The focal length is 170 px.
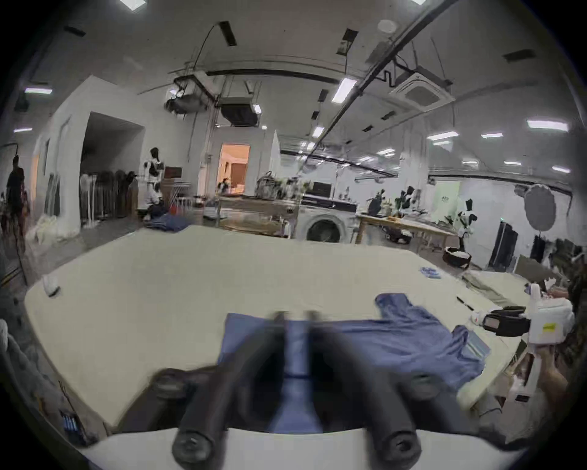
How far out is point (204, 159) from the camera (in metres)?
5.555

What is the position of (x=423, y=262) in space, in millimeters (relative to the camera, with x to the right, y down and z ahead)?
(946, 199, 1036)

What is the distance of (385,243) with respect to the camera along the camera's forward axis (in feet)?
14.010

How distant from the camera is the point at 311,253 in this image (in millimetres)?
972

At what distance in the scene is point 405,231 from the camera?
4.243 metres

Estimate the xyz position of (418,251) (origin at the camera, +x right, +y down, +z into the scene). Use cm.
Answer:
(229.1, 28.4, 268.6)

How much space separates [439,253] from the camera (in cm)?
392.3

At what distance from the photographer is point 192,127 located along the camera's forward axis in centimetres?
491.3

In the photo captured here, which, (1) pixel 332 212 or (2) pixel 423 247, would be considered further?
(2) pixel 423 247

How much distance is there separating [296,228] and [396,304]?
1312 mm

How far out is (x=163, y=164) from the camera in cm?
295.3

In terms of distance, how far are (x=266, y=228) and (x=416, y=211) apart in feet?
13.889

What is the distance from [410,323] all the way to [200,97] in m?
7.089

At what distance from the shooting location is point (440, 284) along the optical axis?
2.333ft

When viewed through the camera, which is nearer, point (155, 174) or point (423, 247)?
point (155, 174)

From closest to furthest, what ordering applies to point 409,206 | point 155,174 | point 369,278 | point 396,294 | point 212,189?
point 396,294 → point 369,278 → point 155,174 → point 409,206 → point 212,189

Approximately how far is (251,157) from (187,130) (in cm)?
272.4

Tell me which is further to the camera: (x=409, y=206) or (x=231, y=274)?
(x=409, y=206)

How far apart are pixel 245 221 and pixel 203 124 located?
18.033 ft

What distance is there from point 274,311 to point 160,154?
237.18 inches

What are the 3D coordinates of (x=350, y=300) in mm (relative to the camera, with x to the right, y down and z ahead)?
(198, 228, 563)

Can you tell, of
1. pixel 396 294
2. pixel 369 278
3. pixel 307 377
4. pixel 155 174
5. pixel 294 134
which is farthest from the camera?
pixel 294 134

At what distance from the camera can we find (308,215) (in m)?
1.708
